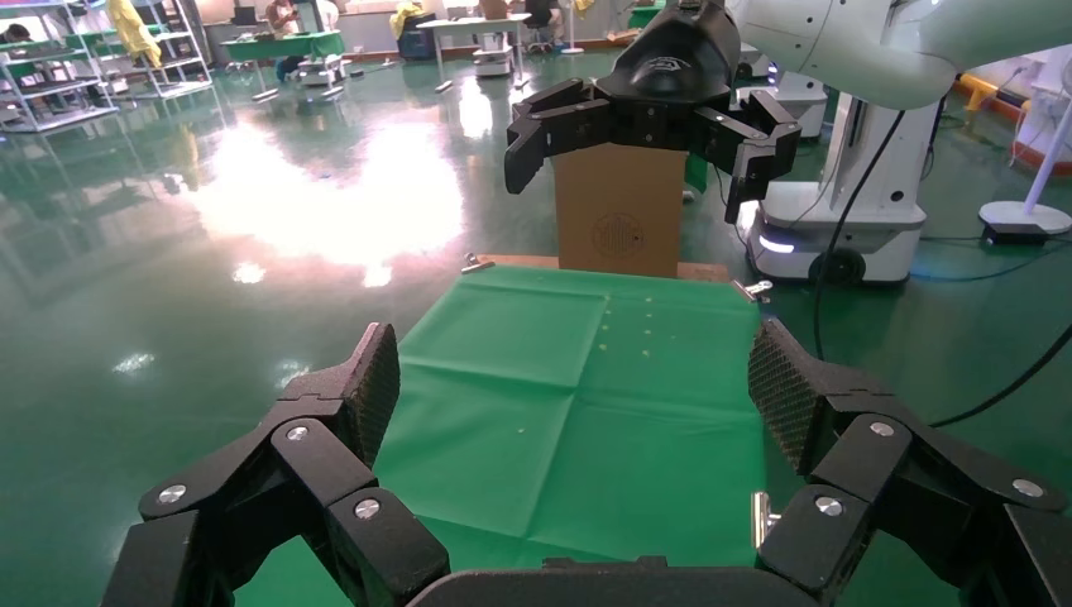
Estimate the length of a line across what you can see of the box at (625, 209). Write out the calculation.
Physical size ≈ 35.5 cm
Edges: (557, 204), (680, 213)
Size in pixels = √((680 − 557)² + (213 − 204)²) = 123 px
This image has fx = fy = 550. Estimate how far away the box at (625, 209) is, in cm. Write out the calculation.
Distance = focal length × physical size ÷ size in pixels = 550 × 35.5 ÷ 123 = 158.7 cm
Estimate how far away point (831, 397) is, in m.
0.117
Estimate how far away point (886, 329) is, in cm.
167.3
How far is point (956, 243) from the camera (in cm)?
212.9
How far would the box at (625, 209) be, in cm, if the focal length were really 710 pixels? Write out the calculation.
Distance = focal length × physical size ÷ size in pixels = 710 × 35.5 ÷ 123 = 204.9 cm
